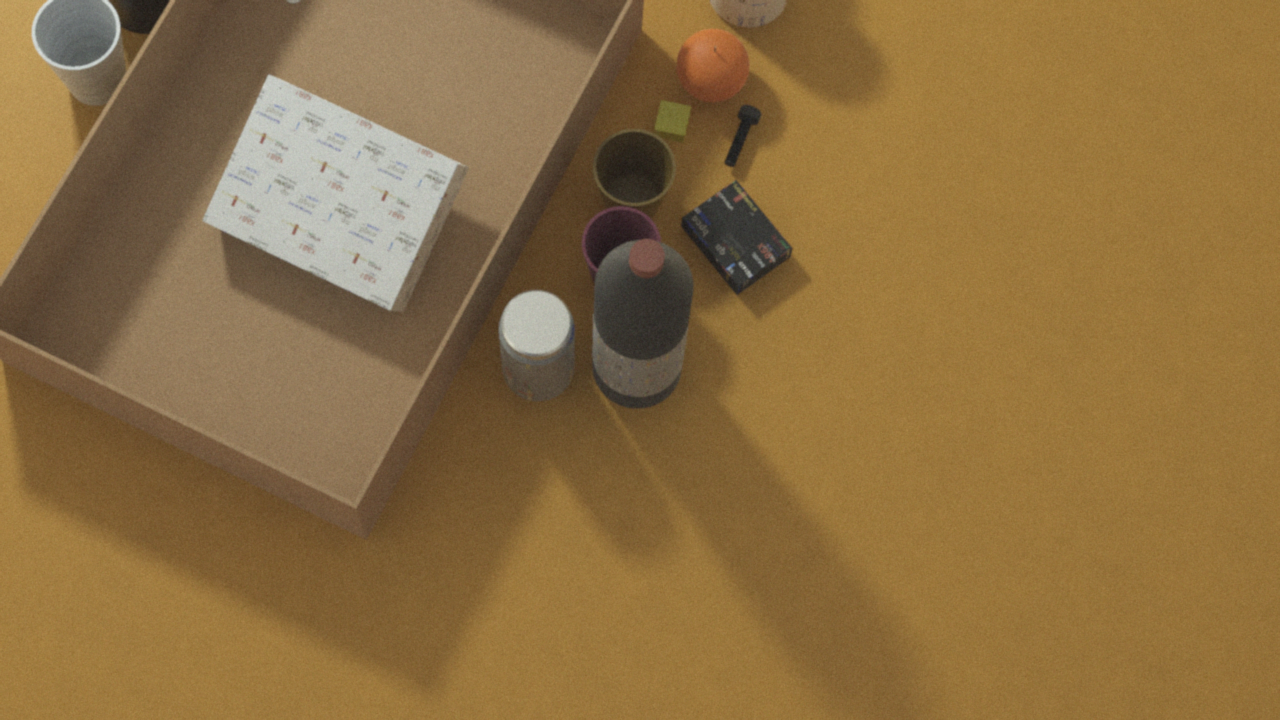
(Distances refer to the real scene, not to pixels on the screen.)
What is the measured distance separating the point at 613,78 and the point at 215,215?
425 mm

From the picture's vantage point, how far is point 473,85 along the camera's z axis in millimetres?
2451

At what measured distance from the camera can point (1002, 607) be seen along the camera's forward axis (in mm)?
2303

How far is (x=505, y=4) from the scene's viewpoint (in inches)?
97.63

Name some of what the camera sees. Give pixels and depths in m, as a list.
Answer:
- bottle (640, 322): 2.124 m
- cup (82, 45): 2.430 m

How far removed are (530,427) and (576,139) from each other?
295 mm

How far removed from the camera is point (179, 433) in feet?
7.41

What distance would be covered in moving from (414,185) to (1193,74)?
0.81 metres

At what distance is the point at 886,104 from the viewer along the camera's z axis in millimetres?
2461

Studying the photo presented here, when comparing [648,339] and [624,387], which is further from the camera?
[624,387]

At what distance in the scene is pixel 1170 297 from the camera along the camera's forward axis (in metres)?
2.40

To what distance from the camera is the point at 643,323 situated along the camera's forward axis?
2.12 m

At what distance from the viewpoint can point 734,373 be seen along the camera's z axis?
7.768 feet

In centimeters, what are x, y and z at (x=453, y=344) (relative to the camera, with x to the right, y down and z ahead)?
(-17.6, -1.5, 227.9)

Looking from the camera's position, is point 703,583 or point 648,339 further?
point 703,583

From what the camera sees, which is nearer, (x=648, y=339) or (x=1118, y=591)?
(x=648, y=339)

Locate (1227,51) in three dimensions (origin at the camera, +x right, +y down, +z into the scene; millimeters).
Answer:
(606, -318, 2490)

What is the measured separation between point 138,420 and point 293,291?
0.661 ft
